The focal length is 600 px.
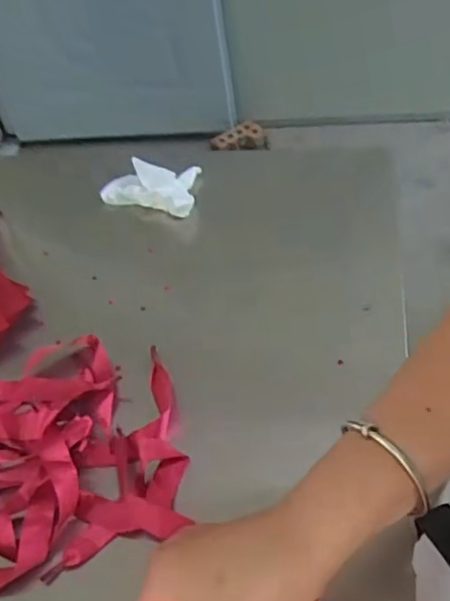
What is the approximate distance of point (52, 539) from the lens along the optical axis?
43.6cm

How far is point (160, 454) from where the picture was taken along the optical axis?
452mm

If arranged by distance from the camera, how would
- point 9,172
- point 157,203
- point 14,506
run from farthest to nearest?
point 9,172
point 157,203
point 14,506

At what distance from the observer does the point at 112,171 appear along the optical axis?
2.262 metres

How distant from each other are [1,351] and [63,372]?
0.092 metres

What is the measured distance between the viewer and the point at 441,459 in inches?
11.45

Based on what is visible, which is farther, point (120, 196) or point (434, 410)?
point (120, 196)

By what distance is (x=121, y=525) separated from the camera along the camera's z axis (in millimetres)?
428

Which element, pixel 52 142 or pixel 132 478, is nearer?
pixel 132 478

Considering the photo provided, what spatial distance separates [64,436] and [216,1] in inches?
57.02

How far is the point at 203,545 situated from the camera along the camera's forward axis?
0.283 metres

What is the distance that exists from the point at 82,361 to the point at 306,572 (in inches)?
13.17

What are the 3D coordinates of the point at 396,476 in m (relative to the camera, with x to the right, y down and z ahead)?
(0.084, 0.086, 0.284)

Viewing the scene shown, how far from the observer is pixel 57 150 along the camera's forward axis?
7.325 feet

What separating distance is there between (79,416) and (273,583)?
252 millimetres

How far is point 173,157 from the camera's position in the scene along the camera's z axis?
2.148 meters

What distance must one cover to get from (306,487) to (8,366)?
1.263ft

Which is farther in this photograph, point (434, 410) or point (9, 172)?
point (9, 172)

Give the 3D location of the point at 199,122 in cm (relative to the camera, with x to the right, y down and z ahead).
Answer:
(-9.1, -63.6, 219.3)

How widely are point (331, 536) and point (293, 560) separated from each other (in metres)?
0.021

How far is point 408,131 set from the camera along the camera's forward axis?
2091mm

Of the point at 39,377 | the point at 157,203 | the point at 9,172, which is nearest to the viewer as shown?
the point at 39,377

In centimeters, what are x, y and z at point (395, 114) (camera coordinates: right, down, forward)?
(60.4, -65.4, 213.3)
